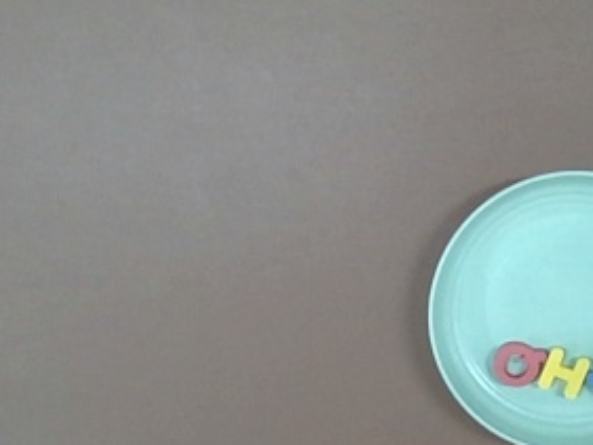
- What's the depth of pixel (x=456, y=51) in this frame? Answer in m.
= 0.567
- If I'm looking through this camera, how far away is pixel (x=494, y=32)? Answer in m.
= 0.561
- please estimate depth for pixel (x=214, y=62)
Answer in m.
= 0.599
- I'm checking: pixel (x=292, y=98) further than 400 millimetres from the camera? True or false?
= True.
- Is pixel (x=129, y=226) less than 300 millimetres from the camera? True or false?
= False.
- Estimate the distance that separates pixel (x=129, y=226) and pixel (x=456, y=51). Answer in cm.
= 26.4
